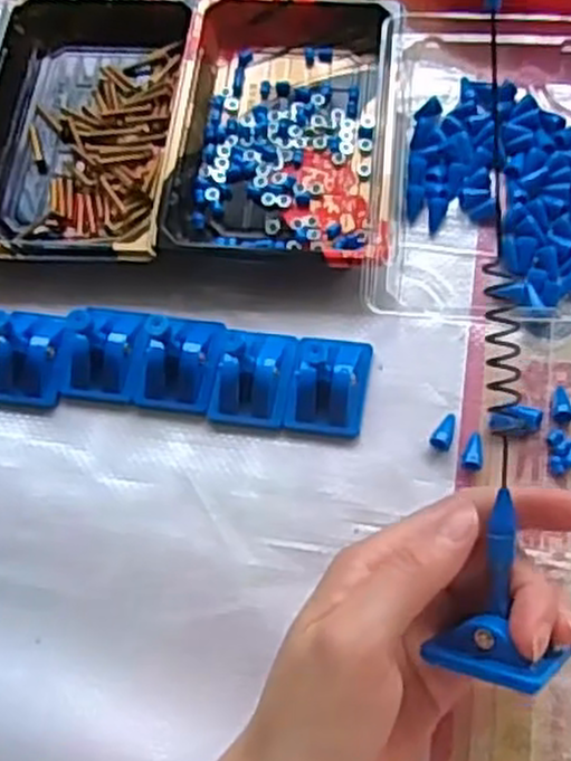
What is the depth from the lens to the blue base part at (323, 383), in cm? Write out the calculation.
Edges: (337, 340), (321, 437)
True size across the view ≈ 4.3 cm
Size in the image = √((337 − 321)² + (437 − 340)²) = 98 px
Focal length ≈ 890 px
Distance from the camera = focal length × true size ÷ size in the image = 890 × 4.3 ÷ 98 = 39.1 cm
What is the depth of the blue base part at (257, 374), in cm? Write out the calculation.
Edges: (260, 333), (242, 427)
True size across the view ≈ 4.3 cm
Size in the image = √((260 − 242)² + (427 − 333)²) = 96 px
Distance from the camera = focal length × true size ÷ size in the image = 890 × 4.3 ÷ 96 = 39.9 cm
